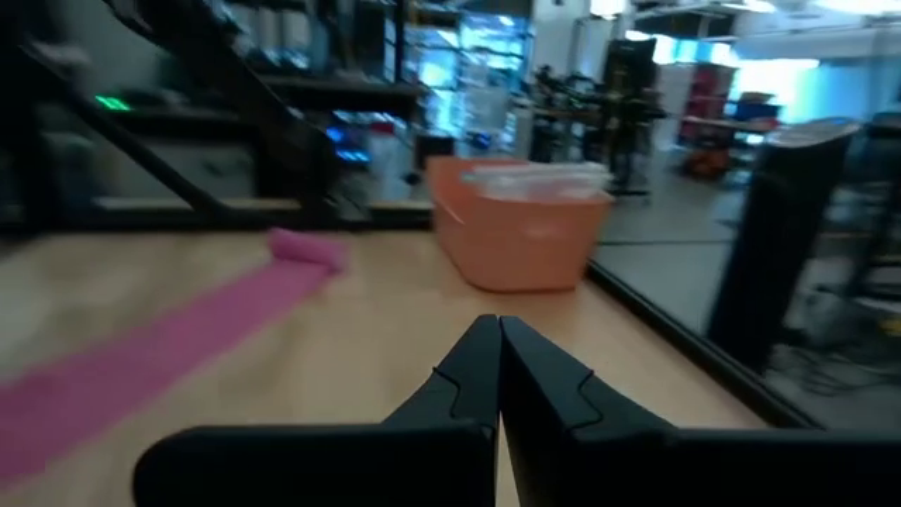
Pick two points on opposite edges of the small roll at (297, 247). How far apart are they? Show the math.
Physical size ≈ 10.7 cm
Edge pixels: (267, 240), (345, 258)
Apparent size = √((345 − 267)² + (258 − 240)²) = 80 px
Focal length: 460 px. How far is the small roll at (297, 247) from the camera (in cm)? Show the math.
Depth = focal length × physical size / apparent size = 460 × 10.7 / 80 = 61.5 cm
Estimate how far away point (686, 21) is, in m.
4.762
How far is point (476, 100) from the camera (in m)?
3.951
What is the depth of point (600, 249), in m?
3.230
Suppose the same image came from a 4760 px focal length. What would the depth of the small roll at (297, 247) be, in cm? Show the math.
Depth = focal length × physical size / apparent size = 4760 × 10.7 / 80 = 636.6 cm
